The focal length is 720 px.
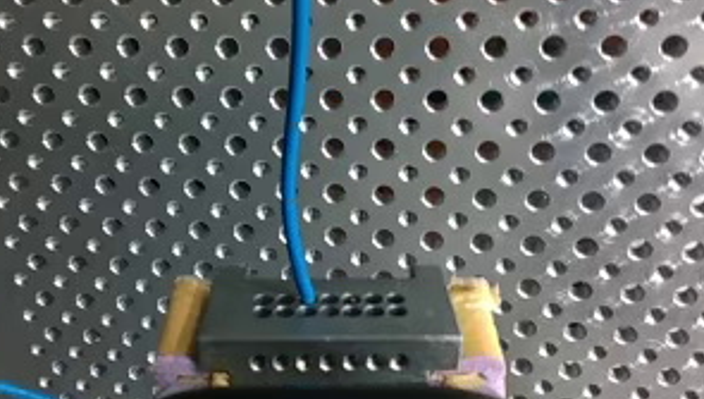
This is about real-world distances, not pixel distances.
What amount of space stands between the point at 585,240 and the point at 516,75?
75 millimetres

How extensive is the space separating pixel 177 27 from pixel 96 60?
0.04 meters

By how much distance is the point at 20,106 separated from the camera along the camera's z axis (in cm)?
29.6

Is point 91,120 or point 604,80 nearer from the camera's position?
point 604,80

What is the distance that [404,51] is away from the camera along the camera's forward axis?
0.27 m

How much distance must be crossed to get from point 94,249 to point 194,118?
84 mm

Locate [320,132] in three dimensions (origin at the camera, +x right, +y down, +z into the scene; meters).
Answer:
(-0.012, -0.026, 0.284)

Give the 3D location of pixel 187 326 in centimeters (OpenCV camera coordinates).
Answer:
(-3.0, 2.3, 12.9)

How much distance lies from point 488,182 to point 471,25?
6.1 cm

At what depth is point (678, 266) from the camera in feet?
0.95

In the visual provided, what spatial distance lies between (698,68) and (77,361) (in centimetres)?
30.1

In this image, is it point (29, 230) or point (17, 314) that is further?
point (17, 314)

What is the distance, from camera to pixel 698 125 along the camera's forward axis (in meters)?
0.27

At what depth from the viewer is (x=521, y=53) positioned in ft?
0.86

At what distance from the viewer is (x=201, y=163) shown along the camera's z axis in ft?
0.97

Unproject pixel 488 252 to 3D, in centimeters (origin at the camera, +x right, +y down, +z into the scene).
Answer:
(5.6, 2.2, 29.7)

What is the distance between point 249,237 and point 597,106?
150 mm

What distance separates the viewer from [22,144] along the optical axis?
0.30 meters

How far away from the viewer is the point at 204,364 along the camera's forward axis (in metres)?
0.12

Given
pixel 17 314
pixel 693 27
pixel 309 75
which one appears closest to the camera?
pixel 693 27

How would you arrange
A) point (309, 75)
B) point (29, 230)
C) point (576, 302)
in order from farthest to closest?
point (29, 230) > point (576, 302) > point (309, 75)

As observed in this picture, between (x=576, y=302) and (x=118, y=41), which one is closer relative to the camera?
(x=118, y=41)

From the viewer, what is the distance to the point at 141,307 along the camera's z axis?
1.087 ft
